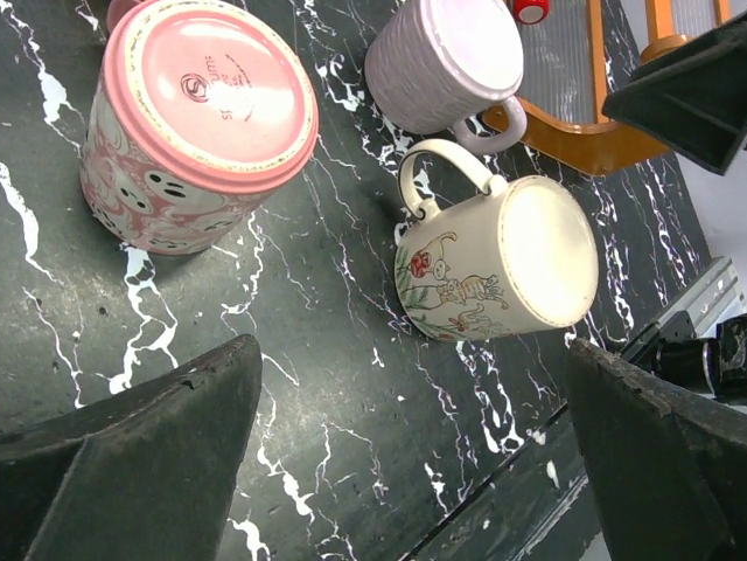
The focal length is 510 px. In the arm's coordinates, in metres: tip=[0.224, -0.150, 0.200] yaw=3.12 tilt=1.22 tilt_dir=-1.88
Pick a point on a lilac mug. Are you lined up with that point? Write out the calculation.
Lilac mug: pixel (441, 59)
Spot straight below the gripper: (214, 375)
Error right in the picture ~ 0.102 m
Error up in the picture ~ 0.209 m
Picture right, in the arm's axes = (cos(yaw), sin(yaw)) = (cos(3.12), sin(3.12)) = (-1.000, 0.022)
Picture up, in the arm's axes = (-sin(yaw), cos(yaw)) = (-0.022, -1.000)
Move = error right * picture right + error up * picture up = 0.102 * (-1.000, 0.022) + 0.209 * (-0.022, -1.000) = (-0.107, -0.207) m
Target = tip + move = (0.224, -0.150) + (-0.107, -0.207) = (0.117, -0.357) m
Length of the move = sqrt((-0.107)**2 + (-0.207)**2) = 0.233 m
Lined up (within 0.02 m)? 0.233 >= 0.02, so no
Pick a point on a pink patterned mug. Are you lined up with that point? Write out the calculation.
Pink patterned mug: pixel (196, 123)
Spot straight below the gripper: (214, 375)
Error right in the picture ~ -0.050 m
Error up in the picture ~ 0.089 m
Picture right, in the arm's axes = (cos(yaw), sin(yaw)) = (cos(3.12), sin(3.12)) = (-1.000, 0.022)
Picture up, in the arm's axes = (-sin(yaw), cos(yaw)) = (-0.022, -1.000)
Move = error right * picture right + error up * picture up = -0.050 * (-1.000, 0.022) + 0.089 * (-0.022, -1.000) = (0.048, -0.090) m
Target = tip + move = (0.224, -0.150) + (0.048, -0.090) = (0.272, -0.240) m
Length of the move = sqrt(0.048**2 + (-0.090)**2) = 0.102 m
Lined up (within 0.02 m)? 0.102 >= 0.02, so no
